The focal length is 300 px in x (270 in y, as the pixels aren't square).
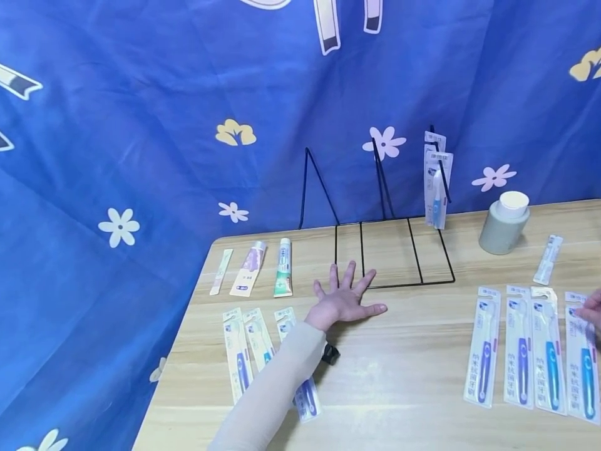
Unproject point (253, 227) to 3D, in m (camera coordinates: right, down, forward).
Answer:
(-0.121, 0.005, 0.795)

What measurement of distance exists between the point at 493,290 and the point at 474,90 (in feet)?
1.37

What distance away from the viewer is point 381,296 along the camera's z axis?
607 mm

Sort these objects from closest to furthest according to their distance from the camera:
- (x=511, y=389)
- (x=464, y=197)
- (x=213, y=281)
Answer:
(x=511, y=389) → (x=464, y=197) → (x=213, y=281)

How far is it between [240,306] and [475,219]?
0.60 m

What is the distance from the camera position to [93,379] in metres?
0.55

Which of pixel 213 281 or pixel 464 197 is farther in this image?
pixel 213 281

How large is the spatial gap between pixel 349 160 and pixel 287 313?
1.262 ft

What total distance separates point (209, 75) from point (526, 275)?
27.72 inches

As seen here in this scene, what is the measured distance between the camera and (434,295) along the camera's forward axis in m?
0.58

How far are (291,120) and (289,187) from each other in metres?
0.19

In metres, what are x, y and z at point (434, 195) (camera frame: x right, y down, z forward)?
(0.244, -0.061, 0.512)

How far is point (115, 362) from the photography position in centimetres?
57.9

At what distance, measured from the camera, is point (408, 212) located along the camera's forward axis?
27.92 inches

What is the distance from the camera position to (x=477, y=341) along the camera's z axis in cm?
49.8

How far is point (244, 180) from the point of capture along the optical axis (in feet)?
2.12

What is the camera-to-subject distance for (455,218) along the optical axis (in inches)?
27.83

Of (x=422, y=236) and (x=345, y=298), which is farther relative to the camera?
(x=422, y=236)

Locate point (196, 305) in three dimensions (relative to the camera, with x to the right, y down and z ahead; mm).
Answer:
(-237, 204, 715)

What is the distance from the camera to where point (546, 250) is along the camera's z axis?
0.57 m

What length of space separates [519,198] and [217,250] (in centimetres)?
71.1

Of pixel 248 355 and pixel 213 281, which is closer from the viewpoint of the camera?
pixel 248 355

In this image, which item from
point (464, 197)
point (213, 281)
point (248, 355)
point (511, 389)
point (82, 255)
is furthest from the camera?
point (213, 281)
